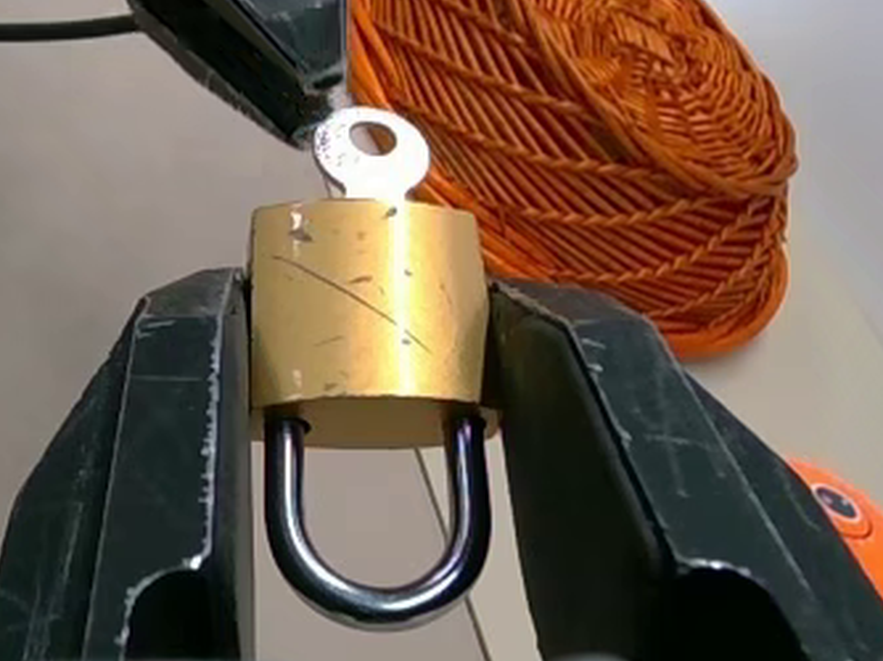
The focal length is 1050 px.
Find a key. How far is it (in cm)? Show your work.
Location: (371, 152)
Endpoints: (312, 146), (430, 160)
Span in the image = sqrt((430 - 312)**2 + (160 - 146)**2) = 119 px
Real span ~ 1.3 cm
Depth = focal length * real span / span in the image = 1050 * 1.3 / 119 = 11.5 cm
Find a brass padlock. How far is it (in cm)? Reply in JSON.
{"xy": [371, 321], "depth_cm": 9.7}
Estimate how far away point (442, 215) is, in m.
0.11
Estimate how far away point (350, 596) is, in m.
0.09
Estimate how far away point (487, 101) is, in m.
0.45
